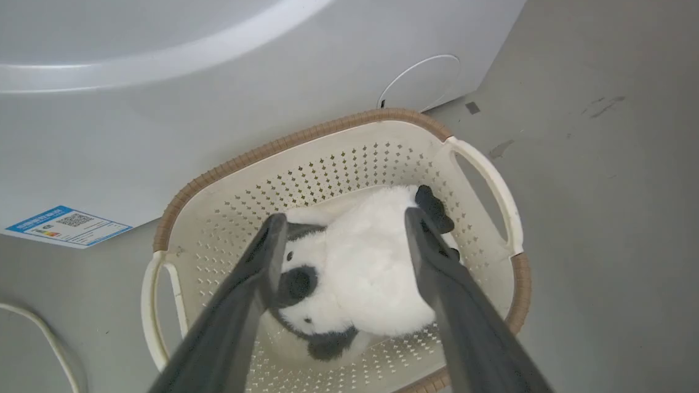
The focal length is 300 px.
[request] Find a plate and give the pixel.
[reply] I don't see any plate in this image.
[request] Find the plush laundry. Give the pixel, then the depth in cm.
[reply] (362,272), 27.5 cm
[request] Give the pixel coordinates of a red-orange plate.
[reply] This image doesn't seem to have a red-orange plate in it.
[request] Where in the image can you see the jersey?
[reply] The camera can't see the jersey from here.
